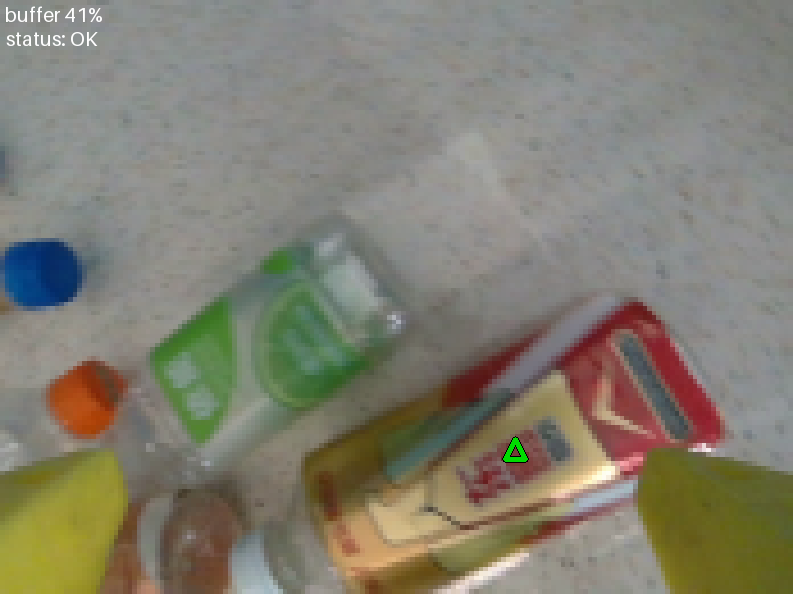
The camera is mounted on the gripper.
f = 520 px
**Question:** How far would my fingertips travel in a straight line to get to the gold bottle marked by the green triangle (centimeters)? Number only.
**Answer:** 8.9

